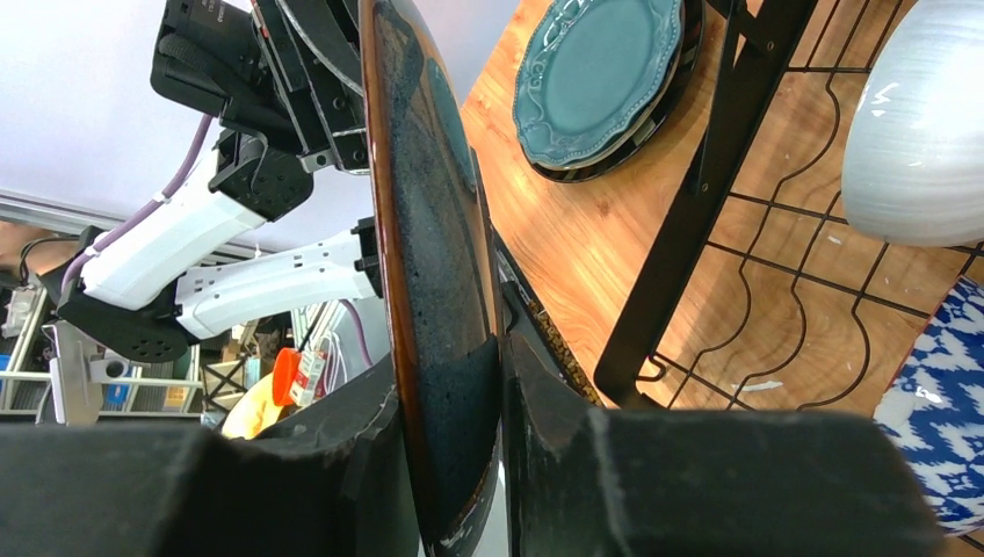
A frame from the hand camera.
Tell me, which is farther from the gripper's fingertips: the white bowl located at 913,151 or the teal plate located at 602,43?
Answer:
the teal plate
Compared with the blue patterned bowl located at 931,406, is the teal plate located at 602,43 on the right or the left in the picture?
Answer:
left
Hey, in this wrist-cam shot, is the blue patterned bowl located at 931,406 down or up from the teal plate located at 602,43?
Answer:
down
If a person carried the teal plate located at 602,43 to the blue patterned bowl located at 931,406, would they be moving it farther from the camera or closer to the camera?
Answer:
closer
